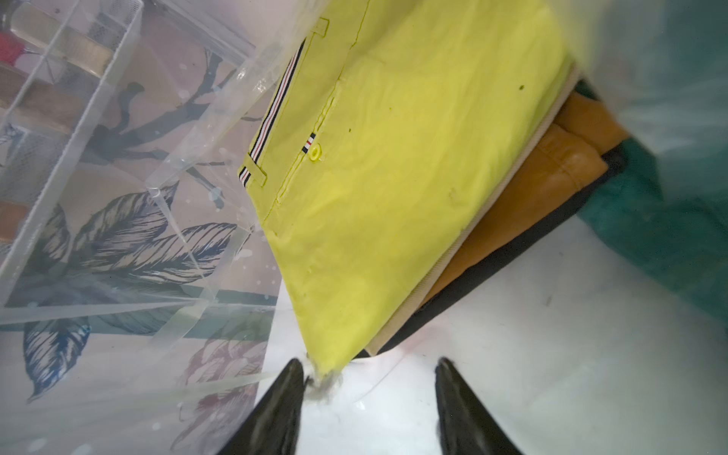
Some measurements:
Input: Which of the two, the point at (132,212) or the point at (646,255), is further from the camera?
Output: The point at (132,212) is the more distant one.
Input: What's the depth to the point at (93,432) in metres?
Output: It's about 0.374 m away.
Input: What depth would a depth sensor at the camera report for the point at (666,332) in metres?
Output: 0.136 m from the camera.
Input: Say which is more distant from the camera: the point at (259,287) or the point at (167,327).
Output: It would be the point at (259,287).
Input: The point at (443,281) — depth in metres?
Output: 0.169 m, roughly.
